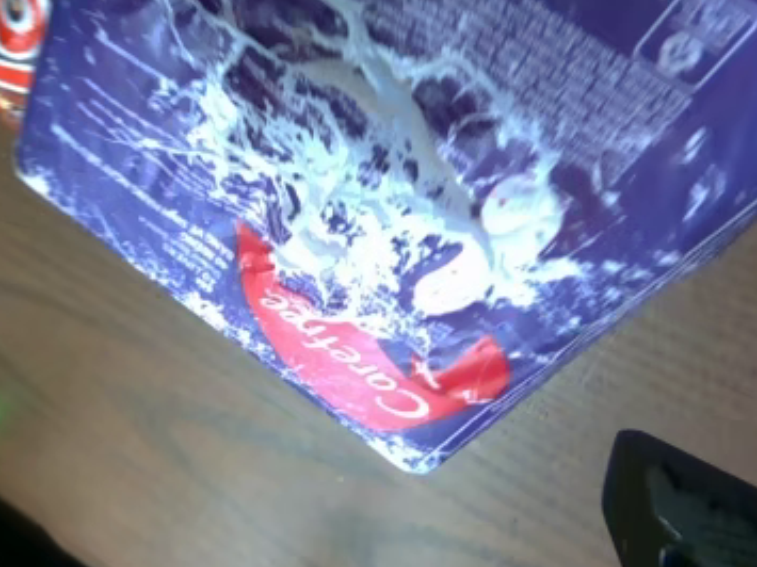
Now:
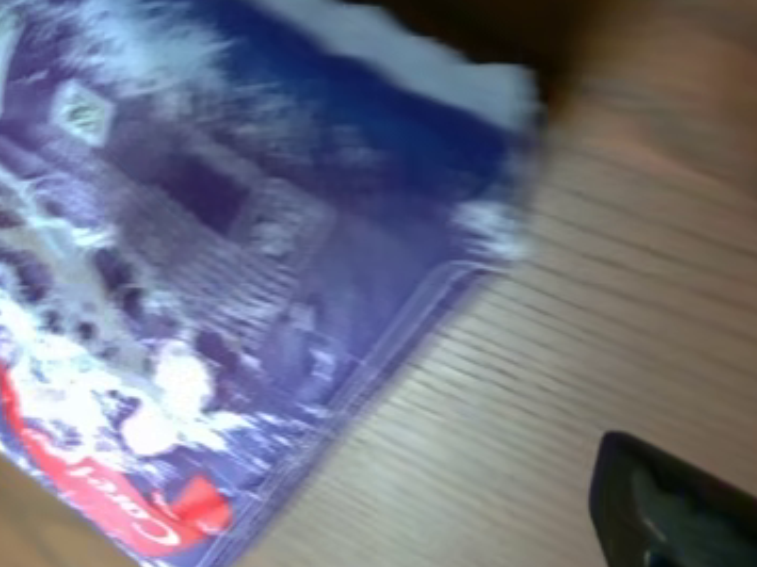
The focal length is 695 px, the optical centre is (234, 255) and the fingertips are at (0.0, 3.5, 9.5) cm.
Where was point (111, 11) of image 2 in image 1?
out of view
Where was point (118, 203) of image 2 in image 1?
[468, 23]
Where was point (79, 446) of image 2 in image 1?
[342, 310]
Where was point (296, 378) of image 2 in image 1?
[662, 218]
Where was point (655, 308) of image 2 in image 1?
out of view
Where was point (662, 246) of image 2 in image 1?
out of view
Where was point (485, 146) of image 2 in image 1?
out of view
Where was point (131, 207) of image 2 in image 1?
[485, 27]
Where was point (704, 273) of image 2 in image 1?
out of view
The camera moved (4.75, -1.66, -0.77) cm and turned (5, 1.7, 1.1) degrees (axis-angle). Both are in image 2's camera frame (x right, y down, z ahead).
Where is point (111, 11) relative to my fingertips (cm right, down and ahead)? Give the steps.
Same point in image 1: out of view, so can't triangulate
Depth ≈ 9.6 cm
Right of the camera = (x - centre x) * depth / focal length = (111 - 234) * 9.6 / 695 = -1.7 cm
Down from the camera = (y - centre y) * depth / focal length = (11 - 255) * 9.6 / 695 = -3.4 cm
From the fingertips = (right, down, depth) - fingertips = (-1.7, -3.4, 9.6) - (0.0, 3.5, 9.5) = (-1.7, -6.9, 0.1) cm
Between the fingers? no
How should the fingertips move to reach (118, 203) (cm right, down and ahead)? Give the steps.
Same point in image 1: (468, 23)
Lens distortion: small
Corrected for the turn = (468, 23) rotated by (-5, -1.7, -1.1) degrees = (436, 86)
Parallax in x = 436 - 118 = 318 px
Pixels from centre = 436 - 234 = 202 px
Depth = (focal length * move right - pixels from centre * move ahead) / parallax = (695 * 4.75 - 202 * (-0.77)) / 318 = (3301.25 - (-155.54)) / 318 = 3456.79 / 318 = 10.9 cm
Right of the camera = (x - centre x) * depth / focal length = (118 - 234) * 10.9 / 695 = -1.8 cm
Down from the camera = (y - centre y) * depth / focal length = (203 - 255) * 10.9 / 695 = -0.8 cm
From the fingertips = (right, down, depth) - fingertips = (-1.8, -0.8, 10.9) - (0.0, 3.5, 9.5) = (-1.8, -4.3, 1.4) cm
Between the fingers? no
